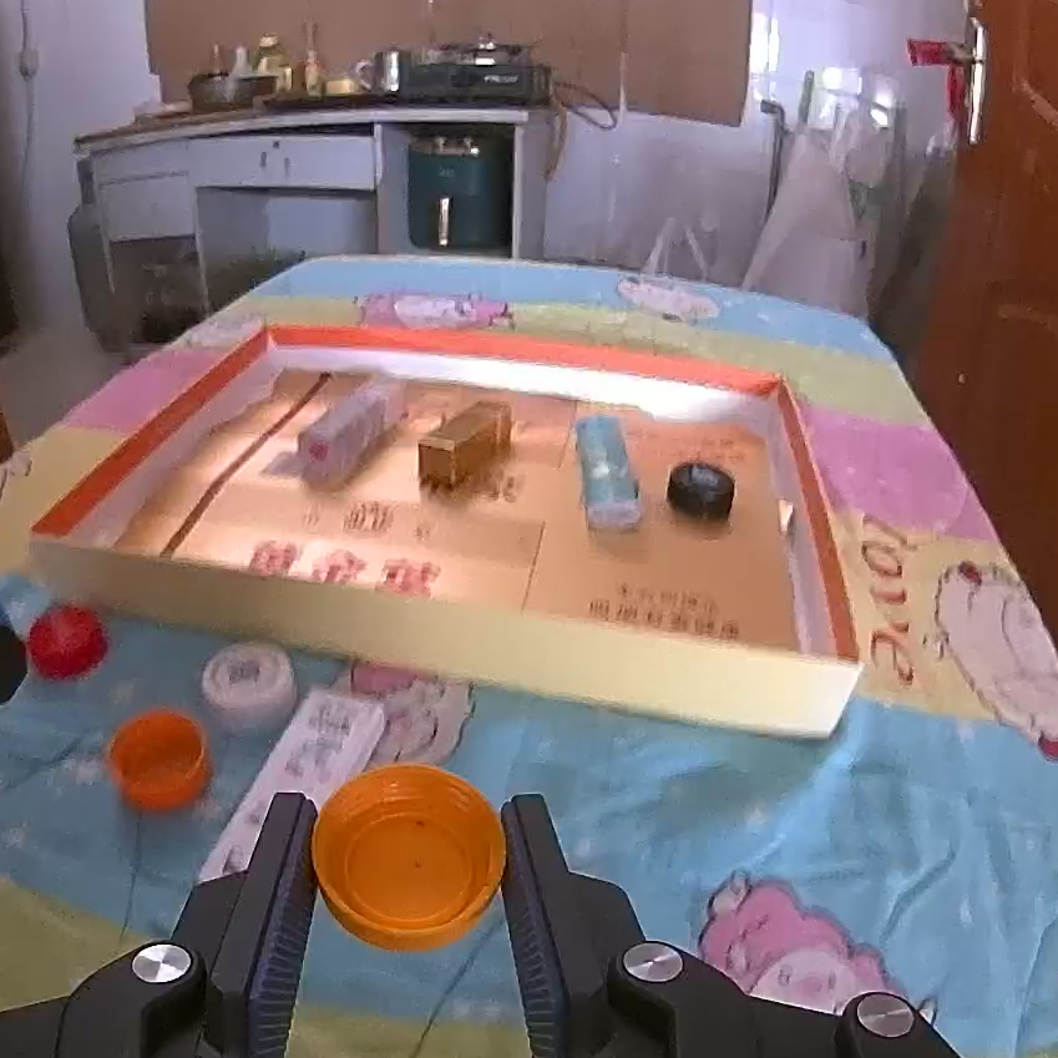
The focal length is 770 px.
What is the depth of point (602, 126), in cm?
170.6
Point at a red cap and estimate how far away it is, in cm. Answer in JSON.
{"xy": [65, 643], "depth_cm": 25.5}
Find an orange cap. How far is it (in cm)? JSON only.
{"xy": [404, 845], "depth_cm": 11.7}
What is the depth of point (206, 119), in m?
1.53
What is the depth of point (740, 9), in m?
1.41
